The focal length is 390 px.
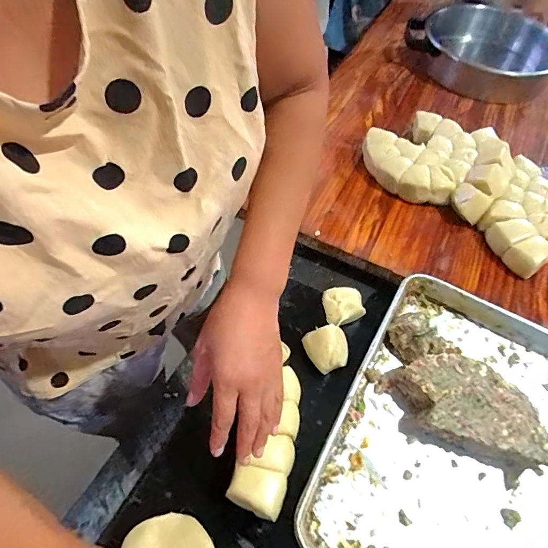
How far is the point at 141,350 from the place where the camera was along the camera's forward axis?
19.77 inches

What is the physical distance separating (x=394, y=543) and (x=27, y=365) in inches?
17.67

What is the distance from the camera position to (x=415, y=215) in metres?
0.67

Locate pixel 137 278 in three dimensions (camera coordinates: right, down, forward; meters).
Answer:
(-0.099, 0.003, 0.285)

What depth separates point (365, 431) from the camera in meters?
0.49

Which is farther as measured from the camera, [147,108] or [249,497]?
[249,497]

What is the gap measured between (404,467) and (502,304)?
0.941 feet

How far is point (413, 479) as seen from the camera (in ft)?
1.55

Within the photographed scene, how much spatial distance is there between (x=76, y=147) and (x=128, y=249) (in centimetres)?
6.7

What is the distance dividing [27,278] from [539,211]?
0.72m

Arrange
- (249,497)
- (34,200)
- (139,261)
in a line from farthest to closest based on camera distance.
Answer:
(249,497), (139,261), (34,200)

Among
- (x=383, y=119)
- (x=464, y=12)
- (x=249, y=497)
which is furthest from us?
(x=464, y=12)

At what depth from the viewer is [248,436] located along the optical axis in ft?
1.21

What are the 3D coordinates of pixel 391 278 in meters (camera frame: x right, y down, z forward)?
(0.187, 0.007, 0.611)

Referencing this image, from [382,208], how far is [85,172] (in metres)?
0.54

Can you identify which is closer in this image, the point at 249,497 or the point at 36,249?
the point at 36,249

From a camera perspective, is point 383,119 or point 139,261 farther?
point 383,119

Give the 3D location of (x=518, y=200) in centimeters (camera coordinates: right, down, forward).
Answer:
(41.5, -12.4, 64.7)

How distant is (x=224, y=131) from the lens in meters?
0.28

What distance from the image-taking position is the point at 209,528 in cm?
44.4

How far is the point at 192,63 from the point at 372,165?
537mm

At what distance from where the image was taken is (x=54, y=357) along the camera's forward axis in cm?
43.2

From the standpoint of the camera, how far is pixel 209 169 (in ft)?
0.93
